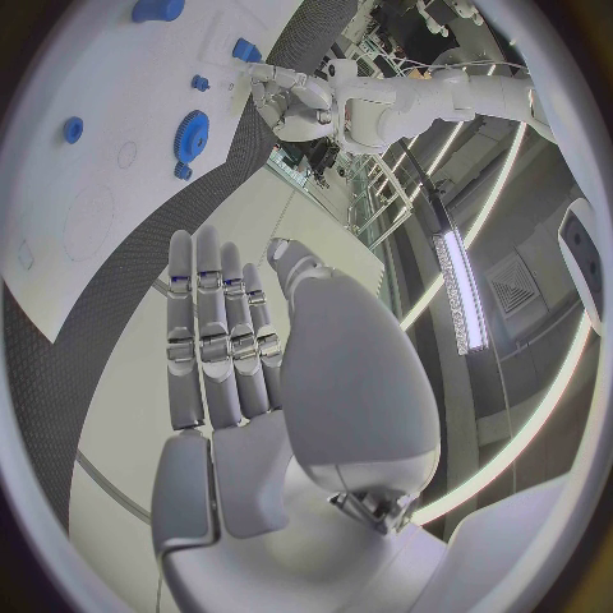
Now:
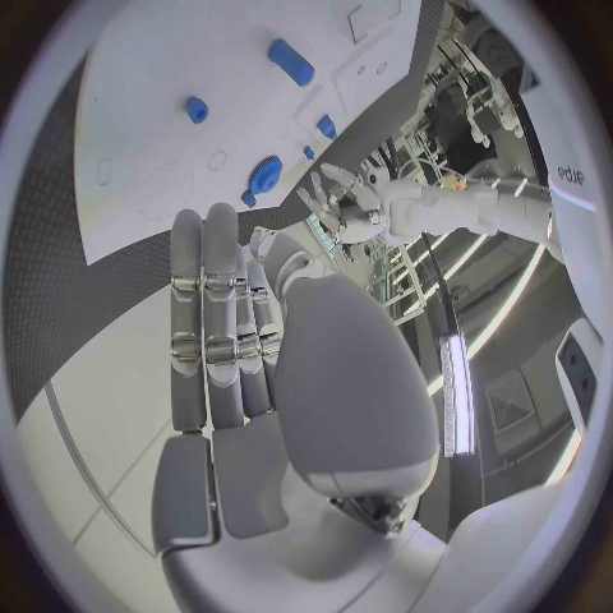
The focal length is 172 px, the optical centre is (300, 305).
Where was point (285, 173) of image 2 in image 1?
[215, 122]
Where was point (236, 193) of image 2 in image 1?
[166, 173]
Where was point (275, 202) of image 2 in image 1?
[217, 160]
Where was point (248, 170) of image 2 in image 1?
[168, 143]
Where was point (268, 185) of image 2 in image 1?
[198, 145]
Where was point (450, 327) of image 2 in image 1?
[441, 223]
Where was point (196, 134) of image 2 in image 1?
[87, 149]
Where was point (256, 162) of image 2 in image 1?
[174, 130]
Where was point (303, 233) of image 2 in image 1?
[269, 178]
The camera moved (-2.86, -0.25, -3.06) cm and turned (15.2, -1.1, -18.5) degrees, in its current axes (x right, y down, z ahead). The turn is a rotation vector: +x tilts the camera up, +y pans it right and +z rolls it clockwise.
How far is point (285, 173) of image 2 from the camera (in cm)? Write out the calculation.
In image 1: (215, 122)
Lens distortion: too large to triangulate
Depth ≈ 28.3 cm
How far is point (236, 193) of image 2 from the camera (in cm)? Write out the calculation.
In image 1: (166, 173)
Lens distortion: too large to triangulate
Depth ≈ 23.3 cm
